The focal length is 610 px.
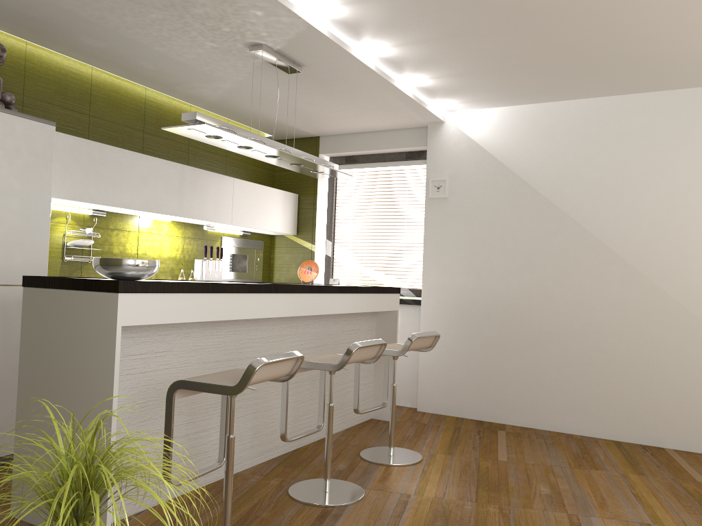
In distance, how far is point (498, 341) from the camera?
17.2 feet

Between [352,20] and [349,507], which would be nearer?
[349,507]

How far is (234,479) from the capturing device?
3511 millimetres

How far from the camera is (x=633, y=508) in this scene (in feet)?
10.8

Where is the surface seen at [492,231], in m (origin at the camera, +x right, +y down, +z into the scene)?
(1.24, -0.27, 5.33)

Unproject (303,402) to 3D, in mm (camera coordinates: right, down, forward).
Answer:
(-333, 976, 4252)

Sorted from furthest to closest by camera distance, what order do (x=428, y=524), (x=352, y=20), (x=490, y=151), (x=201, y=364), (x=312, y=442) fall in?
(x=490, y=151), (x=312, y=442), (x=352, y=20), (x=201, y=364), (x=428, y=524)

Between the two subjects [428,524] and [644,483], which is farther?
[644,483]

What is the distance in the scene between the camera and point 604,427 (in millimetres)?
4829

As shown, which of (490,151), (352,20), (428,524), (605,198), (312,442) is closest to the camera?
(428,524)

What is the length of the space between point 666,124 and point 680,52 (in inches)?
33.8

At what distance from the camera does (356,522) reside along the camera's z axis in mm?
2957

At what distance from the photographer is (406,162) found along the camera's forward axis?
19.9 ft

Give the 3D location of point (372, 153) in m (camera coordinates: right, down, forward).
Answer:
(0.22, -1.12, 6.18)

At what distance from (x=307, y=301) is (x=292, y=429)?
0.93m

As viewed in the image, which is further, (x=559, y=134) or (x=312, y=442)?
(x=559, y=134)

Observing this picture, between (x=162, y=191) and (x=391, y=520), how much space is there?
3044mm

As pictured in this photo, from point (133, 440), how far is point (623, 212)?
451cm

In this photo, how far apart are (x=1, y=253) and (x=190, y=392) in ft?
5.57

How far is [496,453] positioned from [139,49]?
3707 millimetres

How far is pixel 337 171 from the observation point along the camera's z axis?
14.9ft

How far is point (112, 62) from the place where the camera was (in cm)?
436

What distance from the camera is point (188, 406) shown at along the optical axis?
3.26m
